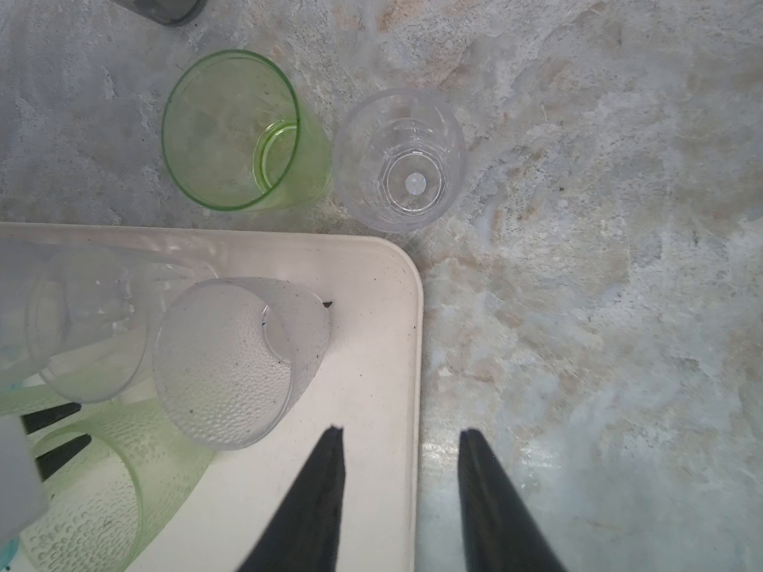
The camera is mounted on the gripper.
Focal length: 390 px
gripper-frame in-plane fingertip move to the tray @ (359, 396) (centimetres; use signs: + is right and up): [-2, -11]
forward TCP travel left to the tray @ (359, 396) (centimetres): 12
